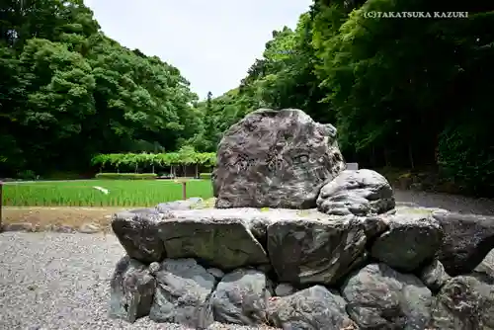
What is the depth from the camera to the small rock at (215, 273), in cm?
258.8
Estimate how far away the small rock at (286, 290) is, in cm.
249.8
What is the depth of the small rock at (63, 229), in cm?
552.7
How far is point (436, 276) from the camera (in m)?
2.38
